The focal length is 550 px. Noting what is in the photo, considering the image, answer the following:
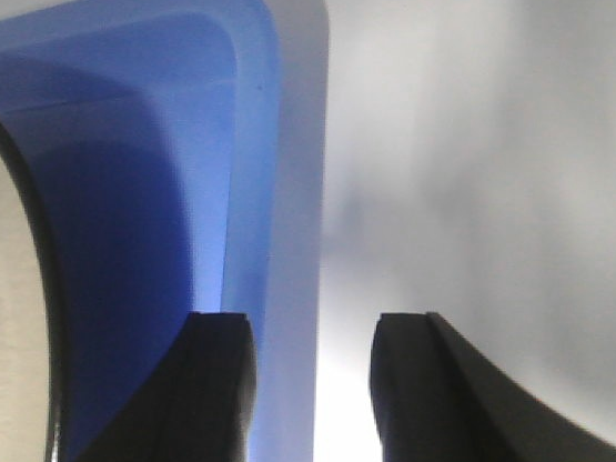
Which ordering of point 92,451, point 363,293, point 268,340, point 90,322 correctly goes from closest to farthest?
point 92,451, point 268,340, point 363,293, point 90,322

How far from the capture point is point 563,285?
0.150m

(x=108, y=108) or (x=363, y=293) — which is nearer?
(x=363, y=293)

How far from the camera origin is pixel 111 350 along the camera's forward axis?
201 mm

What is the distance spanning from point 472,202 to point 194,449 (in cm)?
11.7

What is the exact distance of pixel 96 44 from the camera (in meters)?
0.189

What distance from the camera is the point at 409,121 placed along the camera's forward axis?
174 mm

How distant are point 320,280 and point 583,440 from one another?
0.378 ft

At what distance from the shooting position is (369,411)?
0.562 ft

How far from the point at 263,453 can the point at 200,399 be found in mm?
74

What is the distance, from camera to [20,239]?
6.31 inches

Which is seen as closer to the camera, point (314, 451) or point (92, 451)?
point (92, 451)

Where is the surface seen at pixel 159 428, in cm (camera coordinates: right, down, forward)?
(-2.0, 2.6, 7.5)

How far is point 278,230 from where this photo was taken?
0.159m

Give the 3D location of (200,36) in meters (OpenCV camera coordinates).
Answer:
(-0.035, -0.063, 0.176)

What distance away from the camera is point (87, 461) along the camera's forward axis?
0.227 ft

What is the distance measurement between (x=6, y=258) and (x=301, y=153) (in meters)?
0.097
